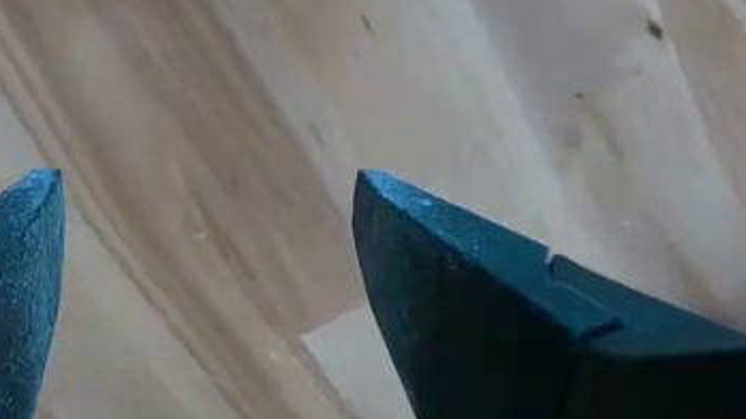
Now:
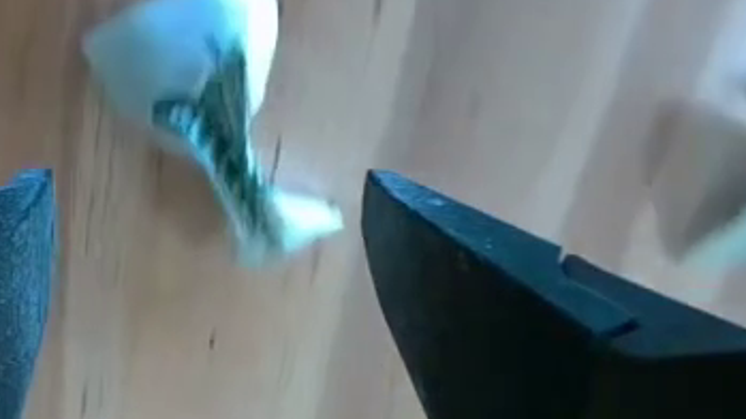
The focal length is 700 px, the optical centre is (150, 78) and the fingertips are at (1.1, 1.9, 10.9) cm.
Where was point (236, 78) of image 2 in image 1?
out of view
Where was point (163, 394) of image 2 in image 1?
[363, 91]
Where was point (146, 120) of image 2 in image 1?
out of view
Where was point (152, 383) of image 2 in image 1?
[349, 87]
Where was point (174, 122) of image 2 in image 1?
out of view
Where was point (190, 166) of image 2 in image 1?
out of view
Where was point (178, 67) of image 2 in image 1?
out of view
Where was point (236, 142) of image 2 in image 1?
out of view
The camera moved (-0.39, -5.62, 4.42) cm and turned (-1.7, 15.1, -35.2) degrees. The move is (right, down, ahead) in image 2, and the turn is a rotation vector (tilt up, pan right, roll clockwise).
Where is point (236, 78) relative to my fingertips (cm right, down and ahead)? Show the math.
In image 1: out of view, so can't triangulate
Estimated depth ≈ 11.9 cm
Right of the camera = (x − centre x) × depth / focal length = (236 − 150) × 11.9 / 700 = 1.5 cm
Down from the camera = (y − centre y) × depth / focal length = (78 − 78) × 11.9 / 700 = 0.0 cm
Offset = (right, down, depth) − fingertips = (1.5, 0.0, 11.9) − (1.1, 1.9, 10.9) = (0.4, -1.9, 1.0) cm
Between the fingers? no
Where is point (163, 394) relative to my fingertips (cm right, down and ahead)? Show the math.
In image 1: (363, 91)
Lens distortion: small
Without the rotation = (363, 91) rotated by (1.7, -15.1, 35.2) degrees = (145, 133)
Disparity in y = 133 − 394 = -261 px
Pixels from centre = 133 − 78 = 55 px
Depth = (focal length × move down − pixels from centre × move ahead) / disparity = (700 × (-5.62) − 55 × 4.42) / (-261) = (-3934 − 243.1) / (-261) = -4177.1 / (-261) = 16.0 cm
Right of the camera = (x − centre x) × depth / focal length = (163 − 150) × 16.0 / 700 = 0.3 cm
Down from the camera = (y − centre y) × depth / focal length = (394 − 78) × 16.0 / 700 = 7.2 cm
Offset = (right, down, depth) − fingertips = (0.3, 7.2, 16.0) − (1.1, 1.9, 10.9) = (-0.8, 5.3, 5.1) cm
Between the fingers? no
